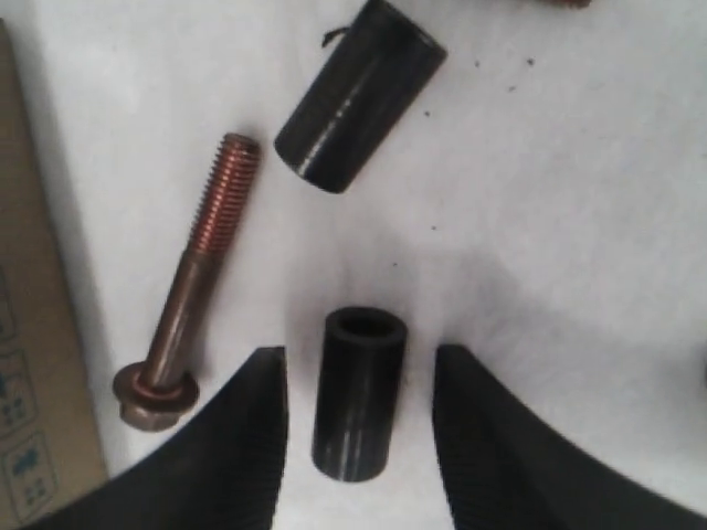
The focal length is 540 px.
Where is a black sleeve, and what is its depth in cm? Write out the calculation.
Position in the image: (360, 393)
Edge pixels: (349, 482), (368, 307)
Size in the image = √((368 − 349)² + (482 − 307)²) = 176 px
Actual size ≈ 3.6 cm
Depth = focal length × actual size ÷ size in the image = 540 × 3.6 ÷ 176 = 11.0 cm
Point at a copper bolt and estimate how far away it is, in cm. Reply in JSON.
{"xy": [194, 293], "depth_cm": 12.2}
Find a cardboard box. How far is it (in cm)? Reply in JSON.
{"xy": [32, 331], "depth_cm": 13.3}
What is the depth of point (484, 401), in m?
0.090
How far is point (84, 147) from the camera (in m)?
0.135
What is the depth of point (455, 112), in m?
0.109
